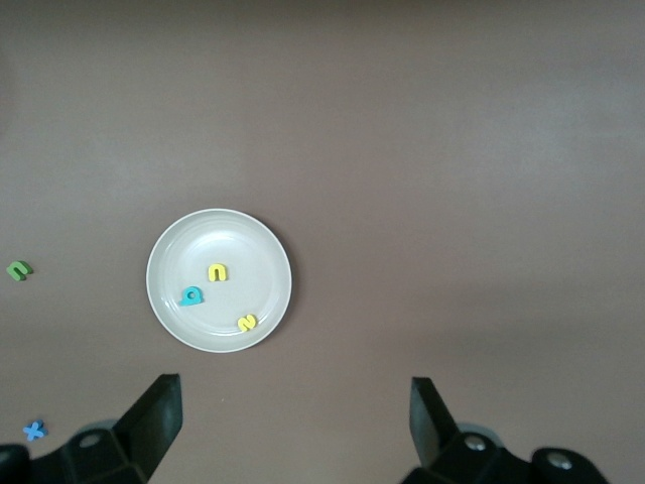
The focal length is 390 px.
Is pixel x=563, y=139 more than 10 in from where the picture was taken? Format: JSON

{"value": true}

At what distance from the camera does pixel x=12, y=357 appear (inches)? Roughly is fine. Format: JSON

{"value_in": 22}

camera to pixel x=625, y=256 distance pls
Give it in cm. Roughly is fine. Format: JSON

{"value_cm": 55}

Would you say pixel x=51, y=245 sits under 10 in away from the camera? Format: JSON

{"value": false}

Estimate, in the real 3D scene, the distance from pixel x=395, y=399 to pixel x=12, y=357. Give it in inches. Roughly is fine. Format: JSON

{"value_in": 22}

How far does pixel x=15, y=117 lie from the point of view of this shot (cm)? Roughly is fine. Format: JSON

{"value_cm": 54}

